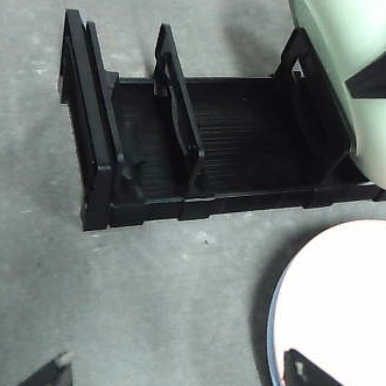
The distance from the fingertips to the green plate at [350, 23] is 0.229 metres.
